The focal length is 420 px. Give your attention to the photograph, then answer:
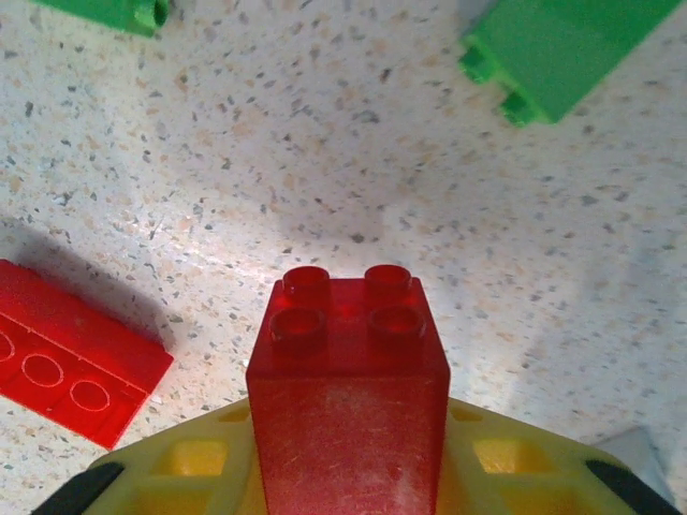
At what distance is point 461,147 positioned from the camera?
0.122 m

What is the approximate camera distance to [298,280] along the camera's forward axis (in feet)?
0.275

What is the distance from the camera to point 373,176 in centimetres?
12.6

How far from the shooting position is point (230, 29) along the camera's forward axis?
4.42 inches

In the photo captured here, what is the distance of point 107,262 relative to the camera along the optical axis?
14.0 cm

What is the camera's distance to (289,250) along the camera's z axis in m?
0.136

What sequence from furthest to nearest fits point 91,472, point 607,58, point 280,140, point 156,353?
point 156,353 → point 280,140 → point 607,58 → point 91,472

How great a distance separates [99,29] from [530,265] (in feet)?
0.473

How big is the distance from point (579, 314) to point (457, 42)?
9.6 cm

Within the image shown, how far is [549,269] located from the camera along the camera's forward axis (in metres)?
0.136

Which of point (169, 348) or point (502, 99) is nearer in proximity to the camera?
point (502, 99)

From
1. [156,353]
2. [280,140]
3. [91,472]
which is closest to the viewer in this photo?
[91,472]

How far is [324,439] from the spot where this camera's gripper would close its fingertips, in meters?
0.024

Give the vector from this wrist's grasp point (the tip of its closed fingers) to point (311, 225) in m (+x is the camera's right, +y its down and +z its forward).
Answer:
(-0.012, -0.046, 0.040)

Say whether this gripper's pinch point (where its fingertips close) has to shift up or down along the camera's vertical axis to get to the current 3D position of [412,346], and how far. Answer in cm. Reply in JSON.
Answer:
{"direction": "up", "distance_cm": 2.1}

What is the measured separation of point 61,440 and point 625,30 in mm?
234

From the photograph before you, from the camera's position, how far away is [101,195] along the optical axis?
0.430 feet

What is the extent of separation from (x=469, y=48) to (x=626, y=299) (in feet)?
0.318

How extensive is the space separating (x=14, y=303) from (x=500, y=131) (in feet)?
0.501

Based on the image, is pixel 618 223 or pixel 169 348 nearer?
pixel 618 223

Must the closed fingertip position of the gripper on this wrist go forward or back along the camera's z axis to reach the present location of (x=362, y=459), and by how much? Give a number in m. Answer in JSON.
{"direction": "back", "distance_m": 0.021}

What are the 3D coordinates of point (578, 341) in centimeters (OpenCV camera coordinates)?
(8.1, 2.8, 14.6)

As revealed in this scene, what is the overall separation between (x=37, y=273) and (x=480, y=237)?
0.485 ft

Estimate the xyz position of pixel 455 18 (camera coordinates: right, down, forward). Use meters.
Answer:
(0.029, -0.064, 0.110)

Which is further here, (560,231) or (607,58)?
(560,231)

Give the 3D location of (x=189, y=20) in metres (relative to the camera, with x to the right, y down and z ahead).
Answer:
(-0.042, -0.065, 0.112)

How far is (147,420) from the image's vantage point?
0.543 ft
